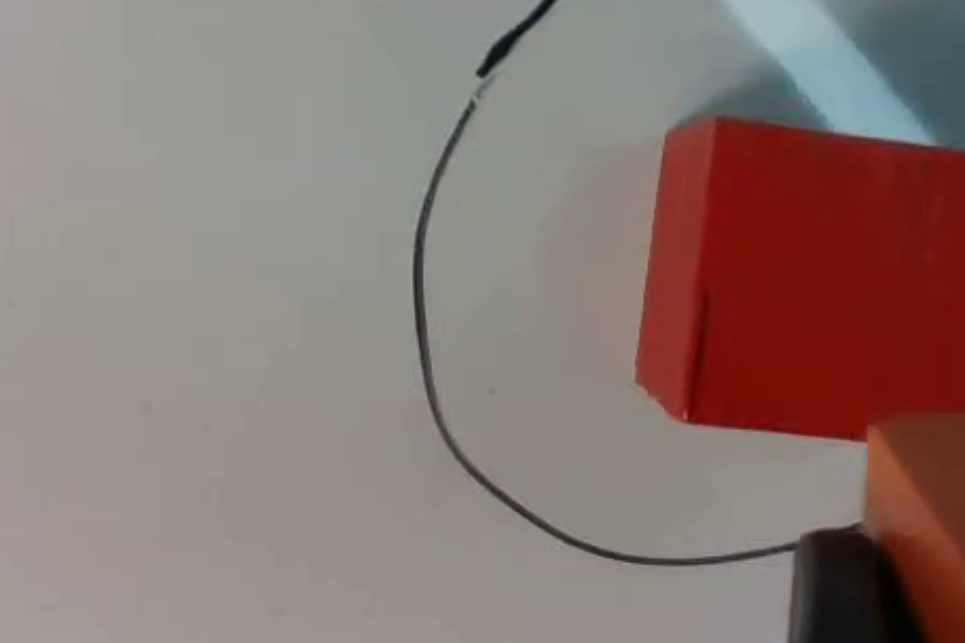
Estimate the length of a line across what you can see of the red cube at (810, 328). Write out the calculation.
Physical size ≈ 4.9 cm
Endpoints: (796, 434), (836, 134)
Size in pixels = √((836 − 796)² + (434 − 134)²) = 303 px
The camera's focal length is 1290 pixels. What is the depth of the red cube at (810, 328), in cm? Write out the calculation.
Distance = focal length × physical size / size in pixels = 1290 × 4.9 / 303 = 20.9 cm
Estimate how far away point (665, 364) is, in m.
0.223
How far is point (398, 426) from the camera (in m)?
0.252
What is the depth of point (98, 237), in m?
0.245
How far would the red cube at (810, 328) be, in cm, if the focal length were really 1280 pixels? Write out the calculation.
Distance = focal length × physical size / size in pixels = 1280 × 4.9 / 303 = 20.7 cm
